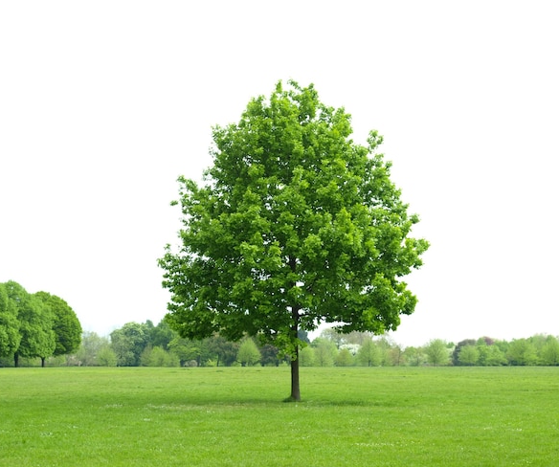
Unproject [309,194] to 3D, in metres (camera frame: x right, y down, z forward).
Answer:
(1.95, -2.51, 42.31)

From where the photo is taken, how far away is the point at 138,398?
1962 inches

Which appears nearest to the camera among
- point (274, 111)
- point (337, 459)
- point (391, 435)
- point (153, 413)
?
point (337, 459)

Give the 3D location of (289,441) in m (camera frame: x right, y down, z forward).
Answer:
(0.40, 8.22, 25.96)

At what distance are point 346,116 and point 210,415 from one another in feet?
78.5

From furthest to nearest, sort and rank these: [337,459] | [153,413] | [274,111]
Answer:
[274,111] → [153,413] → [337,459]

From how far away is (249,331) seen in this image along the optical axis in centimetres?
4317

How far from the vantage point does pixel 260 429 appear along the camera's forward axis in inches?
1172

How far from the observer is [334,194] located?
41.6 metres

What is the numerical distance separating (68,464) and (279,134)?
27316 millimetres

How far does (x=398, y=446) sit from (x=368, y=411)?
1315 cm

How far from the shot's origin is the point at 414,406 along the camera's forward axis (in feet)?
140

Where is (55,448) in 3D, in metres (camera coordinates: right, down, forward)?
(-8.66, 8.29, 25.44)

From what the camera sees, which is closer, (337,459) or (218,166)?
(337,459)

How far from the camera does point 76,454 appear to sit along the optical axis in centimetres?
2405

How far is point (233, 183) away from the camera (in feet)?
150

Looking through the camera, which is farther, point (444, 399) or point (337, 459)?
point (444, 399)

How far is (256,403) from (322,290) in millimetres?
9187

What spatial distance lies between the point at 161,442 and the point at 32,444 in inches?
205

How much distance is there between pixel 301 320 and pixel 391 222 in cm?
919

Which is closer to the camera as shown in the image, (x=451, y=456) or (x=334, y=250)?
(x=451, y=456)

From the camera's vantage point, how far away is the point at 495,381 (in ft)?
259

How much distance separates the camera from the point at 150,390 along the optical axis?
2378 inches
